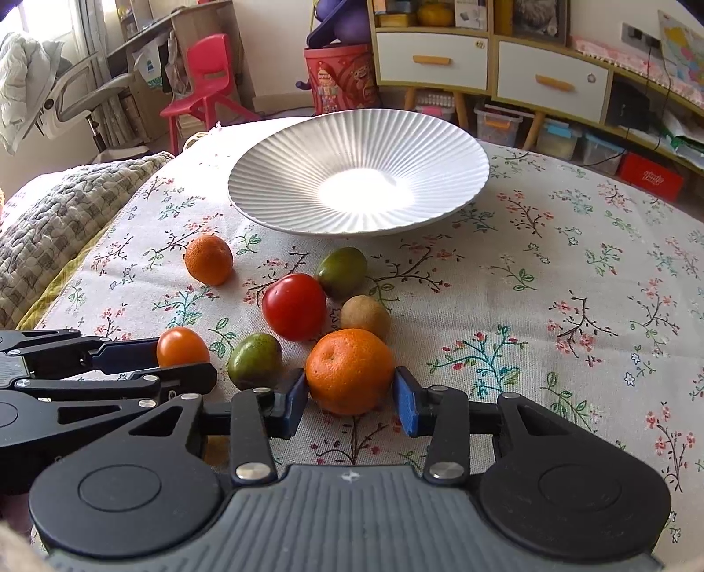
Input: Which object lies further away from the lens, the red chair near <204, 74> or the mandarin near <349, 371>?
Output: The red chair, it's more distant.
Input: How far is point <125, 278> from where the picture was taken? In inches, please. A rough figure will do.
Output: Depth: 9 in.
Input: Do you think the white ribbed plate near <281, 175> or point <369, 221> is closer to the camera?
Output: Point <369, 221> is nearer the lens.
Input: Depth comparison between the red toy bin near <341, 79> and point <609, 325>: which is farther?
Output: The red toy bin near <341, 79> is farther.
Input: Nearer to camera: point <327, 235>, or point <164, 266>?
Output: Point <327, 235> is closer.
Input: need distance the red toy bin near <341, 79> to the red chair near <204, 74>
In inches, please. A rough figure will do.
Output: ~26 in
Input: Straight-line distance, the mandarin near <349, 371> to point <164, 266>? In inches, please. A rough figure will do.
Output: About 8 in apart.
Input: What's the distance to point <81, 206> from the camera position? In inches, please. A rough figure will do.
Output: 12 in, roughly.
